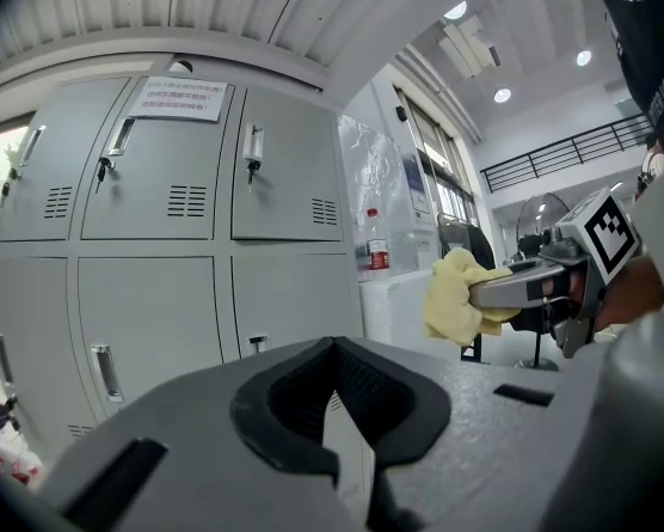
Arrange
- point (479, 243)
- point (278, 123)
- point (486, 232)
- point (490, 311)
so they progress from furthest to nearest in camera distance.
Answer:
point (486, 232), point (479, 243), point (278, 123), point (490, 311)

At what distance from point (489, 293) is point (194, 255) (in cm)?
42.1

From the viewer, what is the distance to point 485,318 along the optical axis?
167 millimetres

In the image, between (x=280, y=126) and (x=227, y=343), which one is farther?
(x=280, y=126)

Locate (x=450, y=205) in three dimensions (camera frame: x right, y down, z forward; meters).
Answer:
(2.262, -1.116, 2.943)

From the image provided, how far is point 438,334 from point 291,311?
271 millimetres

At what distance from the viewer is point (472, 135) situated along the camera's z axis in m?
4.003

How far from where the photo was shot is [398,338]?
1.429 feet

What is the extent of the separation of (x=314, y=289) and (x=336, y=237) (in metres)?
0.138

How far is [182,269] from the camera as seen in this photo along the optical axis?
0.256 meters

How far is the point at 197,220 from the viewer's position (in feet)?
0.897

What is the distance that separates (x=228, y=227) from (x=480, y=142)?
688.5cm

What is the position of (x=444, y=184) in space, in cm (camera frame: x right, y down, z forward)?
(217.7, -151.8, 292.2)

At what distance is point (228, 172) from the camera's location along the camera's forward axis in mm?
304

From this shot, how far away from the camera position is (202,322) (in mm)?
268

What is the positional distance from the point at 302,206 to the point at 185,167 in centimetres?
25.7

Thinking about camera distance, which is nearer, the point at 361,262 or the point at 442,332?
the point at 442,332

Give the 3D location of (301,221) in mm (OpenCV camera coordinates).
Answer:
(-67, -97, 383)

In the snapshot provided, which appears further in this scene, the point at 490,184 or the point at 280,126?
the point at 490,184

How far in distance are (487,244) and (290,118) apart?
2549mm

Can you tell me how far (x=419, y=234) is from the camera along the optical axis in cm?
152.1

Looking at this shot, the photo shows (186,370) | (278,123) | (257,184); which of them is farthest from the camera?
(278,123)

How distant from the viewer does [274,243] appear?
13.80 inches
